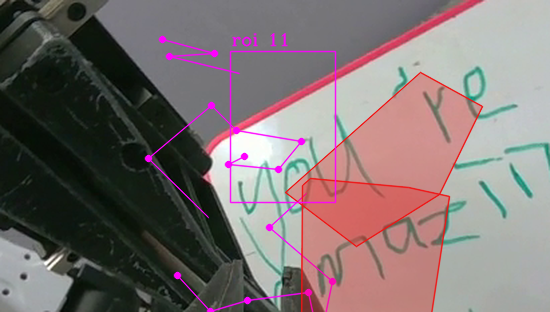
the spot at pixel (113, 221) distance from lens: 17.9 centimeters
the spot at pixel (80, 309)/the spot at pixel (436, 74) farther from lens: the spot at pixel (80, 309)
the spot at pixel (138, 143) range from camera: 17.9 centimeters
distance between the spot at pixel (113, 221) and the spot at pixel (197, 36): 58.0 centimeters
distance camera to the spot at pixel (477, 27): 39.8 centimeters
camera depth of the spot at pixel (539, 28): 37.9 centimeters
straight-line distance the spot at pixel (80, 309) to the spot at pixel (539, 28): 41.3 centimeters
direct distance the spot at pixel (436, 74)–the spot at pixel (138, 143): 27.7 centimeters
